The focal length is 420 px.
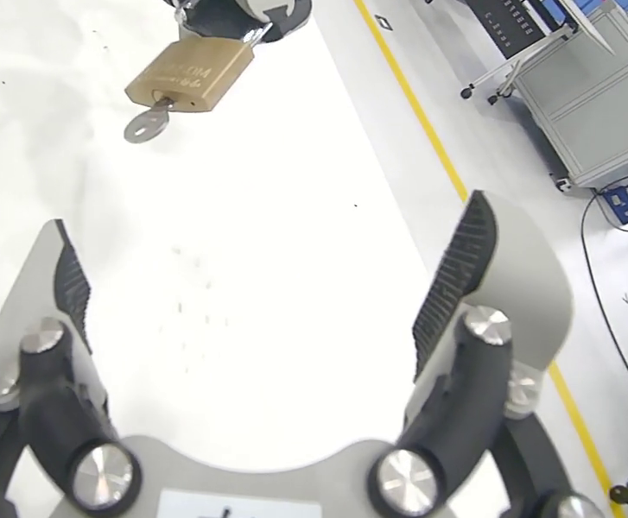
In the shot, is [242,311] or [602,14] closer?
[242,311]

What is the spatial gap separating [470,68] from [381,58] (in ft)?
3.339

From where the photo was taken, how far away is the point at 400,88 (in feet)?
7.594

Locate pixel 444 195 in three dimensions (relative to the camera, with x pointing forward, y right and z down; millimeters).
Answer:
(2111, 642, -324)

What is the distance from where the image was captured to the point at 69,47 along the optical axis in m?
0.349

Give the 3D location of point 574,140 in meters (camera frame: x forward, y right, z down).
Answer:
(2.886, 1.727, -0.797)

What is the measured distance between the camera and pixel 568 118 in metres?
2.870

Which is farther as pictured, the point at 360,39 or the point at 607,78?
the point at 607,78

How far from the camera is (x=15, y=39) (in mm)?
318

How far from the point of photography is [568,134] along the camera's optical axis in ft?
9.495

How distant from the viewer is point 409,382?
43.9cm

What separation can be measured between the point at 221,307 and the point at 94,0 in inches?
14.63

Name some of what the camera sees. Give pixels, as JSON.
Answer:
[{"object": "padlock", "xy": [192, 74]}, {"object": "keyhole", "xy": [169, 104]}]

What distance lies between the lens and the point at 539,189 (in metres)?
2.762

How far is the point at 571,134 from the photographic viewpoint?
113.40 inches

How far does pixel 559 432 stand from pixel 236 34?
216.8 centimetres

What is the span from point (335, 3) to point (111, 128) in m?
2.468

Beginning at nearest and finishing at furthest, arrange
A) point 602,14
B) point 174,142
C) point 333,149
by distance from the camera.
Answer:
point 174,142, point 333,149, point 602,14
